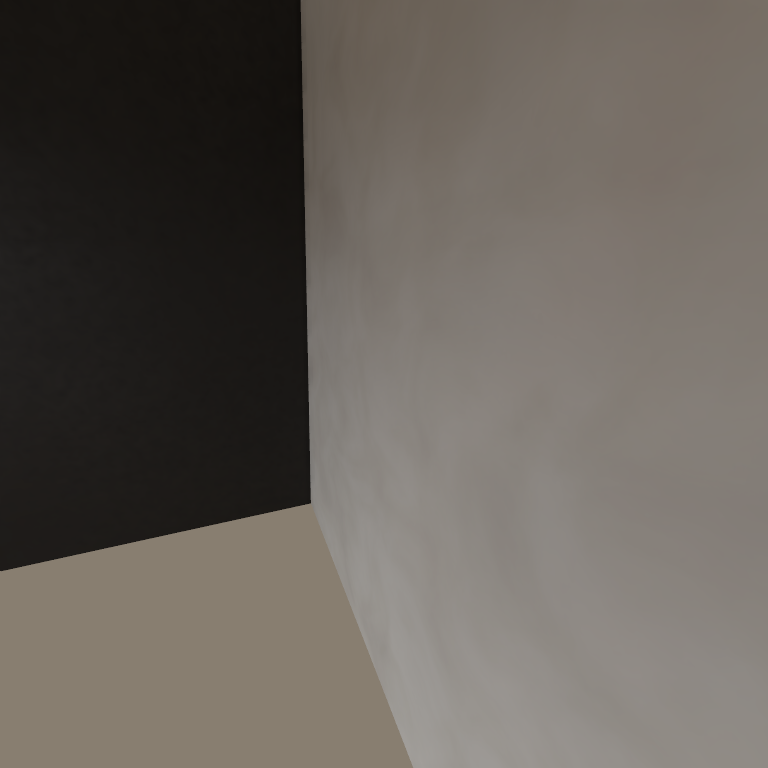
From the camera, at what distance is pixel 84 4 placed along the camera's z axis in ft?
4.847

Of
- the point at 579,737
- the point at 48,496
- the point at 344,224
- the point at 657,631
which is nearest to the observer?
the point at 657,631

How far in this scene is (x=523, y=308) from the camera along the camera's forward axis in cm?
64.2

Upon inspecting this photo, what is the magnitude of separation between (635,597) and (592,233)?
0.507 m

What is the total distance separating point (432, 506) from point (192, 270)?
5.660 ft

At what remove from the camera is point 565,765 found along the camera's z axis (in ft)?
2.123

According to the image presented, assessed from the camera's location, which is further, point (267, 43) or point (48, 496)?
point (48, 496)

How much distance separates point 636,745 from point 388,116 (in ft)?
4.643

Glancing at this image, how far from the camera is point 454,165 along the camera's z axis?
783 millimetres

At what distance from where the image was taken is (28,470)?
190.2 centimetres

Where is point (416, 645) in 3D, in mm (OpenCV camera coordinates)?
(105, 846, 1186)

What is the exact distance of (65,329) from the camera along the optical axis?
5.841ft

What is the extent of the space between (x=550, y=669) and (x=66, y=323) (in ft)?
7.530

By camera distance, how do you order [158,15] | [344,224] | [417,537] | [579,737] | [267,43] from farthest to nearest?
[267,43], [158,15], [344,224], [417,537], [579,737]

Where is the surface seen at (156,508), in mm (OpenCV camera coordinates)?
(-1384, 757, 2230)

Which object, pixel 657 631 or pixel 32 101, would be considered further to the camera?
pixel 32 101

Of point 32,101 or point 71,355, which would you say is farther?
point 71,355

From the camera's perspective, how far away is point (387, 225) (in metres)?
1.106

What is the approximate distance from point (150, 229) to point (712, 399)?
218.6cm

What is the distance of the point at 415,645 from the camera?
3.914ft

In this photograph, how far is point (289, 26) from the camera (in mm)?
1760

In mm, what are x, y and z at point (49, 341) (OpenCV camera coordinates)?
(-1615, -205, 1770)

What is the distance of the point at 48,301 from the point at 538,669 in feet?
7.626
